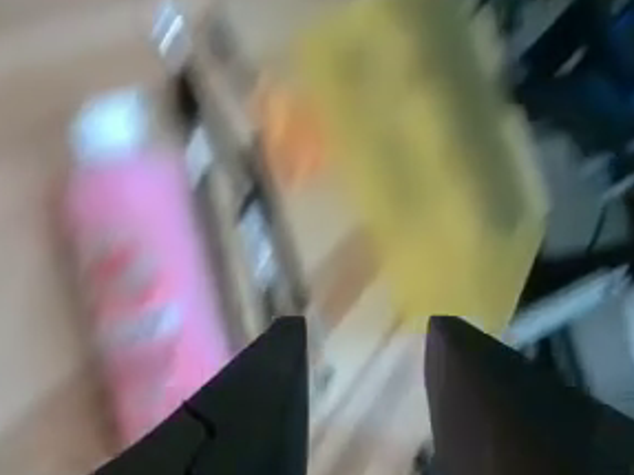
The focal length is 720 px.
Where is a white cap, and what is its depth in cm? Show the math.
Location: (109, 131)
Opposite edges: (68, 133), (148, 117)
Size in the image = sqrt((148 - 68)**2 + (133 - 117)**2) = 82 px
Real size ~ 3.4 cm
Depth = focal length * real size / size in the image = 720 * 3.4 / 82 = 29.9 cm
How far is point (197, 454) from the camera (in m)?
0.06
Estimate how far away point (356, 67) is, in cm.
54.3
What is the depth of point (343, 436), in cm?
44.5
